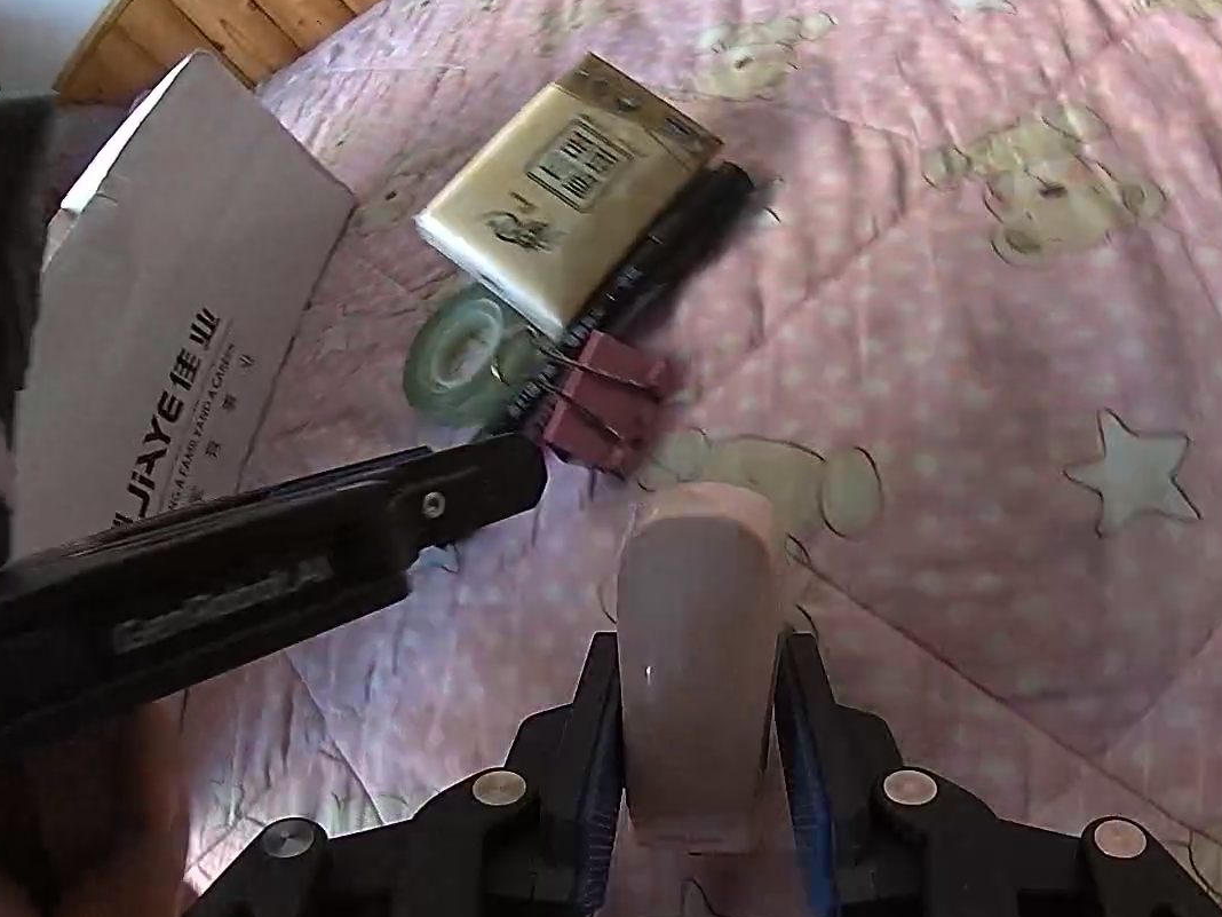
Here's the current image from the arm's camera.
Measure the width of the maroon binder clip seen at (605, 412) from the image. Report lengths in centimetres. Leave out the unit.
2.9
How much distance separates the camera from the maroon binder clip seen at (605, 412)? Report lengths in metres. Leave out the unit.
0.171
